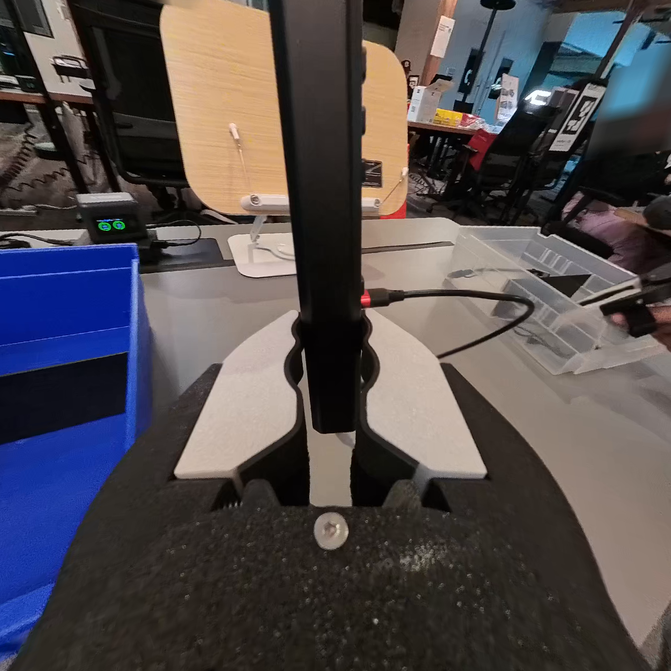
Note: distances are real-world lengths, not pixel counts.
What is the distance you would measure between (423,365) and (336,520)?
0.06 metres

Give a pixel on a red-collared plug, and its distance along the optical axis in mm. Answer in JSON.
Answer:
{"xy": [374, 298], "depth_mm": 137}

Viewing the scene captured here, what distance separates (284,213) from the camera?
1.331 ft

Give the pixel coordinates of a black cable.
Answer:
(482, 294)

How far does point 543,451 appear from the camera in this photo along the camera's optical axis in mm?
304

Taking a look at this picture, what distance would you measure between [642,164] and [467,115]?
175.5 centimetres

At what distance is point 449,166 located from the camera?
4453mm

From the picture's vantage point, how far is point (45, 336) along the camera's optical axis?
315mm

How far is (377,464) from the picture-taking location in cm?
7.1

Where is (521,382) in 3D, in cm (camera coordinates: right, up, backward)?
(25.1, -6.3, -37.9)

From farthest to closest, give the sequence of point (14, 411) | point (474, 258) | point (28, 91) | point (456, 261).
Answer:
1. point (28, 91)
2. point (456, 261)
3. point (474, 258)
4. point (14, 411)

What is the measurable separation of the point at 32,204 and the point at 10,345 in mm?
2565

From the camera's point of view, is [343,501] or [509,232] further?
[509,232]

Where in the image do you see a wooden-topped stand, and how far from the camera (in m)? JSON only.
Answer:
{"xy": [225, 109], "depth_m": 0.354}

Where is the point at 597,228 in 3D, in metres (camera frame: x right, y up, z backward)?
(1.530, 0.626, -1.646)

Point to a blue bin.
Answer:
[65, 363]

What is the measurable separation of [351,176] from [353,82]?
0.86 inches

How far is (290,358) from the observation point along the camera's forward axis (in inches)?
3.78

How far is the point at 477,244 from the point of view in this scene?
1.562 ft

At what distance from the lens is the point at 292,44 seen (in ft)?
0.23

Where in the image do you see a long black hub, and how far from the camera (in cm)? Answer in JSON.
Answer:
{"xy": [319, 181], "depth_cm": 8.6}

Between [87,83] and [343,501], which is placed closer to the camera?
[343,501]

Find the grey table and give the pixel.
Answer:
(544, 454)
